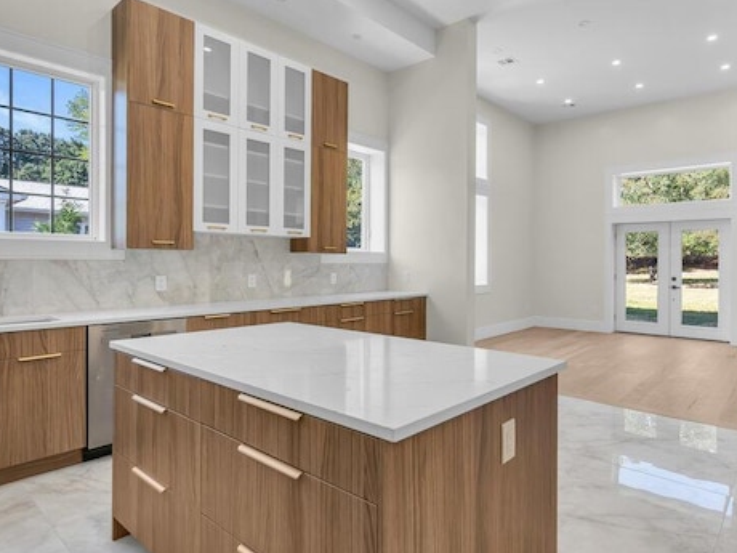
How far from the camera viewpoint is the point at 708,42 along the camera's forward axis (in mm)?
4943

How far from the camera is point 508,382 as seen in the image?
1.33 metres

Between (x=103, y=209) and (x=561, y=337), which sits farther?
(x=561, y=337)

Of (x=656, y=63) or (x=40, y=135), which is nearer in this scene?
(x=40, y=135)

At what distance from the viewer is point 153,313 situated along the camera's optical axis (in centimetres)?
324

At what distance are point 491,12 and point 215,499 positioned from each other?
479cm

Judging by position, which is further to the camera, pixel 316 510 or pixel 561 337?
pixel 561 337

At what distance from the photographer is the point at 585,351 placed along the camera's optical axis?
6008 millimetres

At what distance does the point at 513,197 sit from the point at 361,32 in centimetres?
415

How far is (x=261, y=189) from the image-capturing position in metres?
4.04

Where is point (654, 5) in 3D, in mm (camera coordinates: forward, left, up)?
(4318, -2777, 2633)

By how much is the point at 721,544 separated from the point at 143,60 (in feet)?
13.7

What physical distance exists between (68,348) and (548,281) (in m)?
7.13

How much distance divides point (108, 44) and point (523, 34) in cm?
395

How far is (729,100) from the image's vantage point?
20.3ft

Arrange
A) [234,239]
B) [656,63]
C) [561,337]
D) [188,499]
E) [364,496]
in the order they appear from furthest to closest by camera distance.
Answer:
[561,337] → [656,63] → [234,239] → [188,499] → [364,496]

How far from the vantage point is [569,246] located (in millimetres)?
7862

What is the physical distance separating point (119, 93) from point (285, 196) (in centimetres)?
137

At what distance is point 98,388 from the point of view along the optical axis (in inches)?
120

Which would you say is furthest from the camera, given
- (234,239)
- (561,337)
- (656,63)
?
(561,337)

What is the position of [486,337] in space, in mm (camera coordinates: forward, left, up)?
(7110, -1781, -906)

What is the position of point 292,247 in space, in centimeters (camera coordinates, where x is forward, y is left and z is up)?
(460, 69, 28)

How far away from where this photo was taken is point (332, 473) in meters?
1.15
